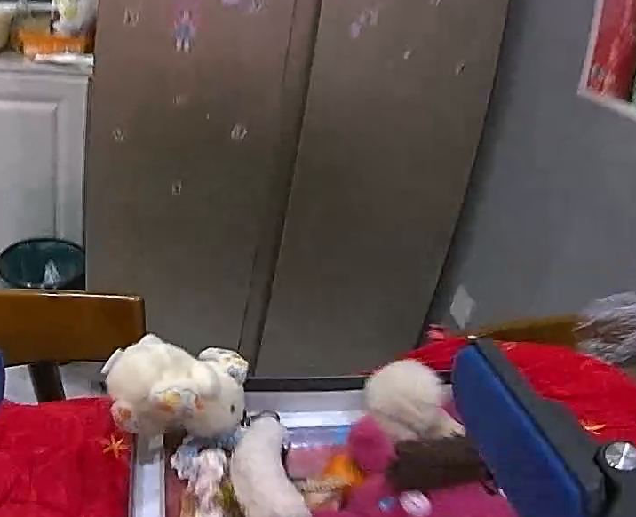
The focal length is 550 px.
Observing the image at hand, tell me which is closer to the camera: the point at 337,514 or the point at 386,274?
the point at 337,514

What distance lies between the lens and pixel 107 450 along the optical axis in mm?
367

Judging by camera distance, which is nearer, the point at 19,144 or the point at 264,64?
the point at 264,64

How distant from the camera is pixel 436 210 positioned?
1.336 meters

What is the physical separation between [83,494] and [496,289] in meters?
1.152

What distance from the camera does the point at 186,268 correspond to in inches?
48.55

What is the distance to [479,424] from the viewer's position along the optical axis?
0.350 ft

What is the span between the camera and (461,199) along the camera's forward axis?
1346 mm

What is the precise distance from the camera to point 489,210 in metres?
1.329

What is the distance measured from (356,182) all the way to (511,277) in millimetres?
442

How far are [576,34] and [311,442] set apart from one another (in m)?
1.017

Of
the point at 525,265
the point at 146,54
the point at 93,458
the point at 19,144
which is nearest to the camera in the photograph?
the point at 93,458

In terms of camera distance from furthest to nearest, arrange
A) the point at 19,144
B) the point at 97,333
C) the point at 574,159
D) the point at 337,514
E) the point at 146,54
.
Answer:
the point at 19,144 > the point at 574,159 > the point at 146,54 > the point at 97,333 > the point at 337,514

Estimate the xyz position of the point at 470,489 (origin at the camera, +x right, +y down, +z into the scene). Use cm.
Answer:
(10.2, 15.1, 32.4)

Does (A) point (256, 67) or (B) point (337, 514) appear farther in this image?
(A) point (256, 67)

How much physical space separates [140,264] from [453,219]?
0.776 meters

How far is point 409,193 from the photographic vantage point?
1.286m

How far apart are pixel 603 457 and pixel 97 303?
50.6 centimetres

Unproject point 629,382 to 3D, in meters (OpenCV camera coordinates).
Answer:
(0.354, 0.150, 0.536)

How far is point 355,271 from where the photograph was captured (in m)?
1.356

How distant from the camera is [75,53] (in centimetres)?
136.5

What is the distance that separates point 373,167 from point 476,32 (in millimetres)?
395

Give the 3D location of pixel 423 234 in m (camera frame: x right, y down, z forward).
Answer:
(0.266, -0.056, 1.361)
